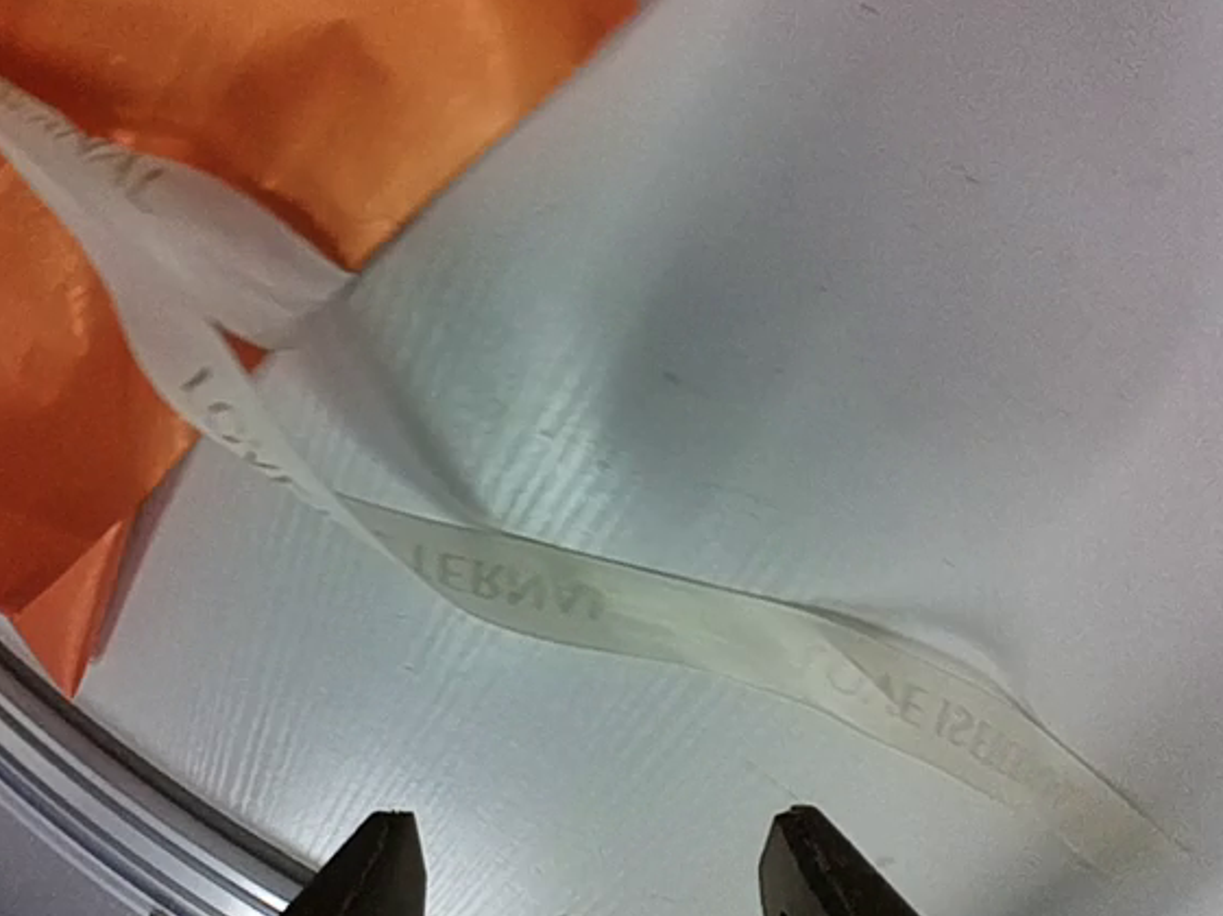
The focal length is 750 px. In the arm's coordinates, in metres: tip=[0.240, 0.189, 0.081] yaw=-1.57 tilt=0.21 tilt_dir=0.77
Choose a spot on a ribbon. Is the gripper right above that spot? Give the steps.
Ribbon: pixel (628, 613)
Spot straight below the gripper: (652, 573)
Error right in the picture ≈ -0.005 m
Error up in the picture ≈ -0.012 m
Picture right, in the arm's axes = (cos(yaw), sin(yaw)) = (cos(-1.57), sin(-1.57)) = (0.001, -1.000)
Picture up, in the arm's axes = (-sin(yaw), cos(yaw)) = (1.000, 0.001)
Move = error right × picture right + error up × picture up = -0.005 × (0.001, -1.000) + (-0.012) × (1.000, 0.001) = (-0.012, 0.005) m
New position = tip + move = (0.240, 0.189) + (-0.012, 0.005) = (0.228, 0.194) m
Distance to move = √((-0.012)² + 0.005²) = 0.013 m
Lined up (within 0.02 m)? 0.013 < 0.02, so yes
